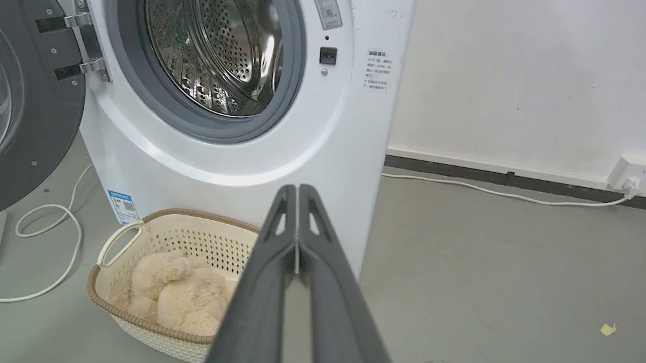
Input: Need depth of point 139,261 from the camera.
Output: Around 22.6 inches
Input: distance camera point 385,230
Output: Around 33.3 inches
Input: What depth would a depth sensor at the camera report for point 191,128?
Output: Around 21.2 inches
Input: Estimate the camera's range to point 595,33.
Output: Around 29.8 inches
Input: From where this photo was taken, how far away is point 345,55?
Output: Around 16.0 inches
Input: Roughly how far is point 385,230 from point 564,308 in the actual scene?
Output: Around 15.7 inches
